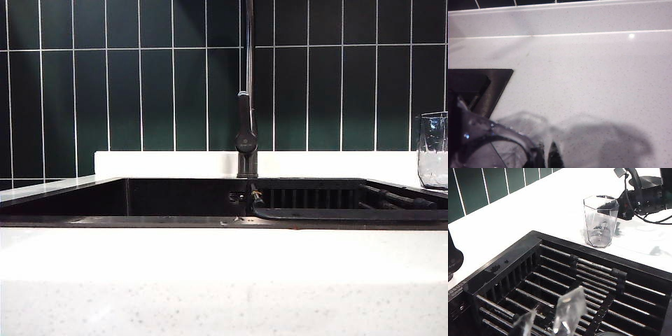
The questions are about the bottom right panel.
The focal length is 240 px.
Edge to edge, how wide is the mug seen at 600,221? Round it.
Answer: Maybe 7 cm.
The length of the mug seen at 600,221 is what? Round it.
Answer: I make the mug seen at 600,221 about 12 cm.
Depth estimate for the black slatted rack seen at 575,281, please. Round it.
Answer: I'd say 55 cm.
